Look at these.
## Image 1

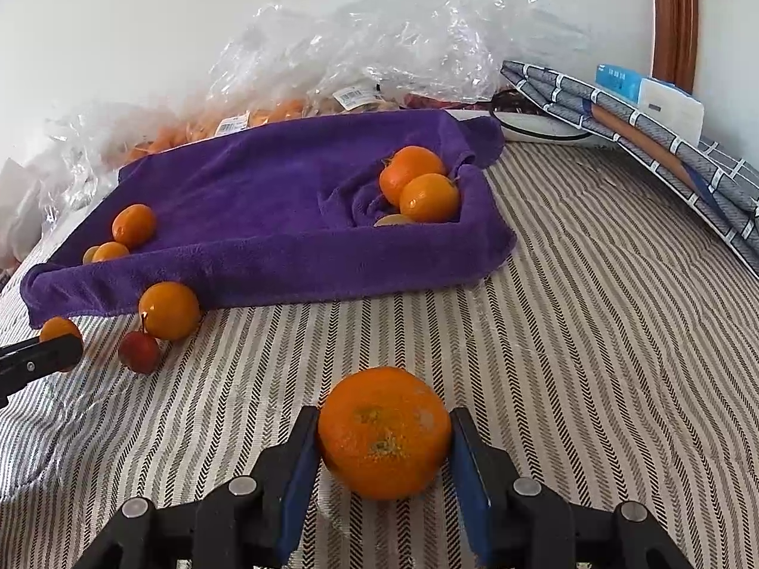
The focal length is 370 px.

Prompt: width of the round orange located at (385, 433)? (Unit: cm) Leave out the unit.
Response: 4.1

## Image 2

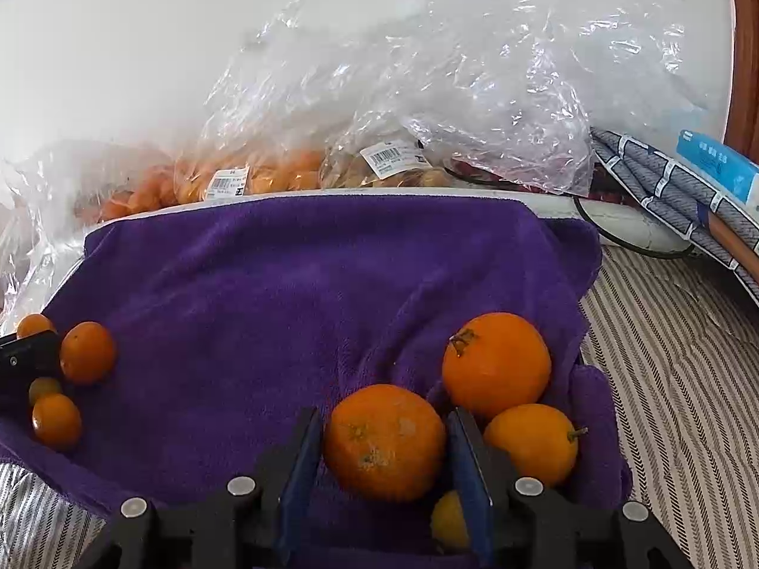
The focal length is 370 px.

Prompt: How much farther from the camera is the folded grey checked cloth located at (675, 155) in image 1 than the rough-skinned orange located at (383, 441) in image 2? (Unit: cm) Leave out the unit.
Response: 9.5

